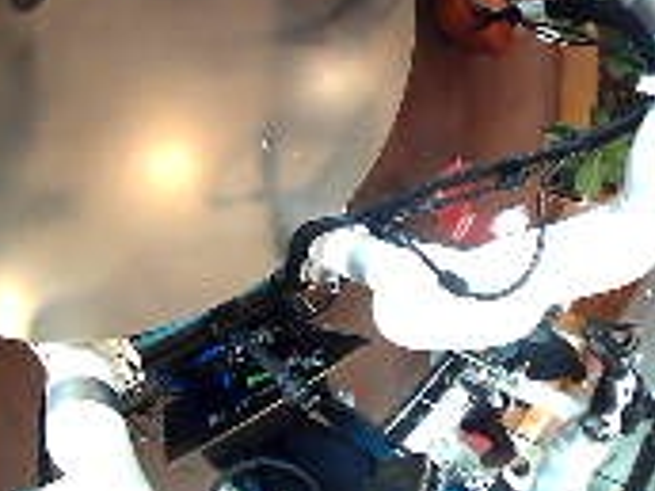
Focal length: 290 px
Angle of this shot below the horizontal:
45 degrees
